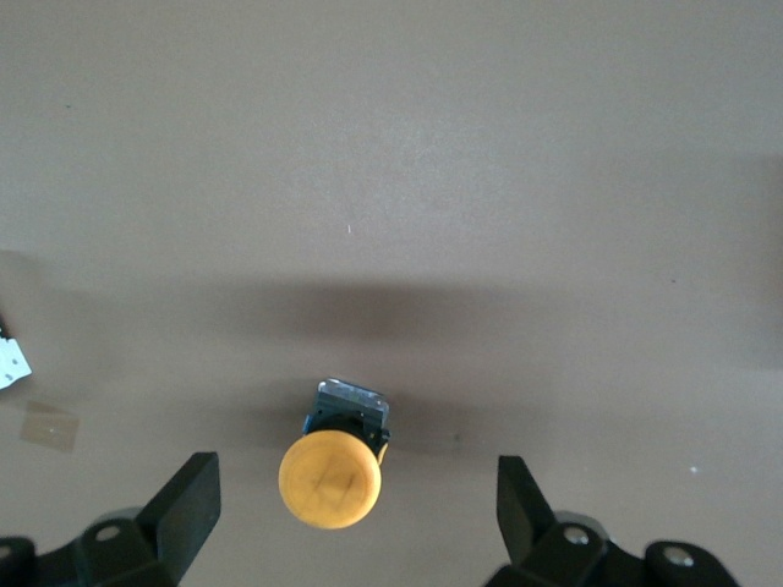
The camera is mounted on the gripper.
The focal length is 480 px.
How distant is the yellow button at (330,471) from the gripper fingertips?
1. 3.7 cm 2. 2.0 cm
2

